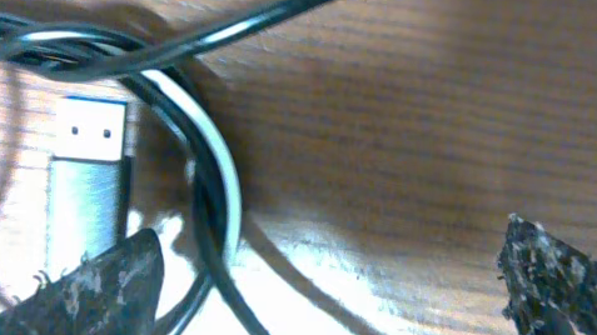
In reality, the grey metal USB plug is 2.1 cm wide.
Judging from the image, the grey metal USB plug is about 4.1 cm long.
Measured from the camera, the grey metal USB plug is 10.4 cm away.
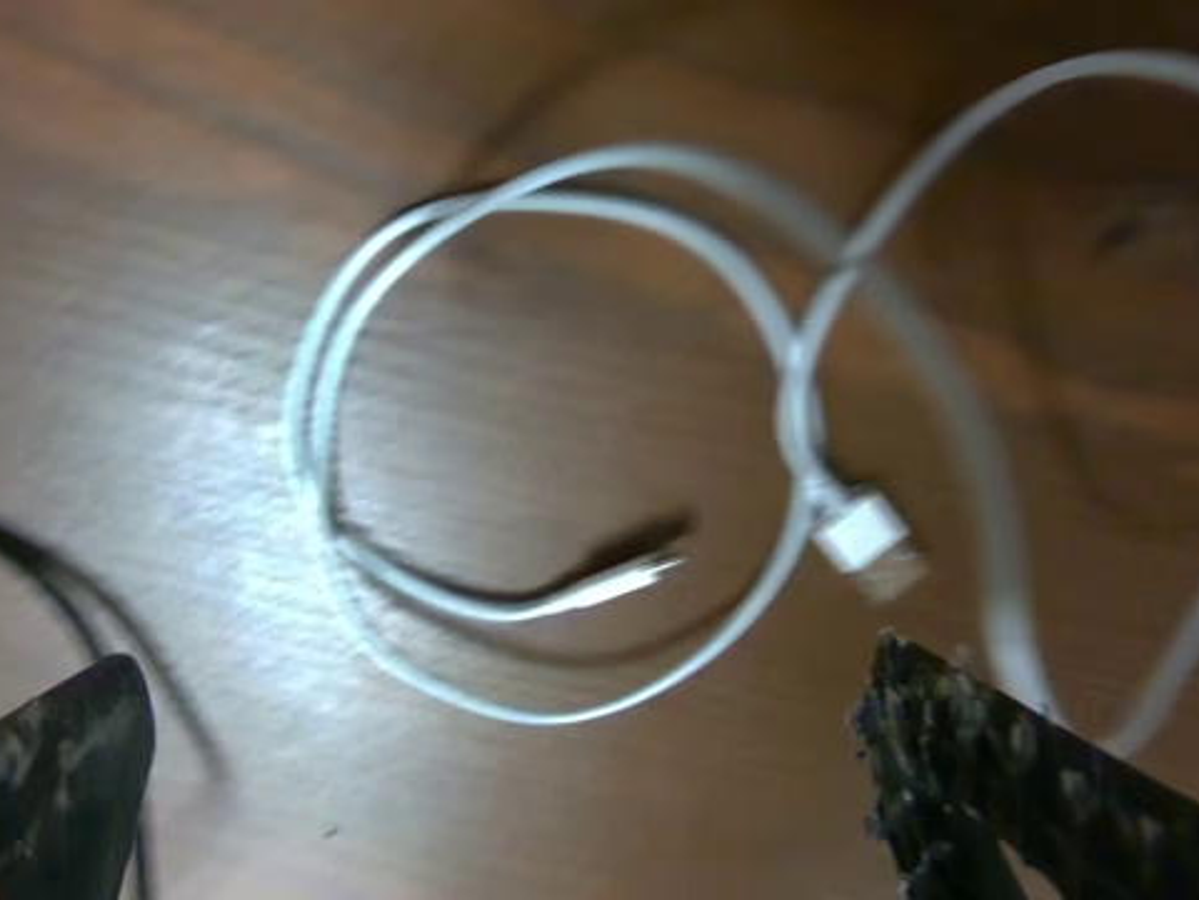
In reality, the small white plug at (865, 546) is 1.6 cm wide.
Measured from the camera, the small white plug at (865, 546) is 17.5 cm away.
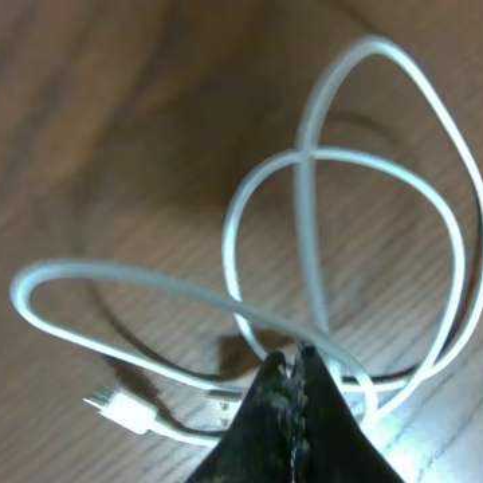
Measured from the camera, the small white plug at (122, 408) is 16.1 cm away.
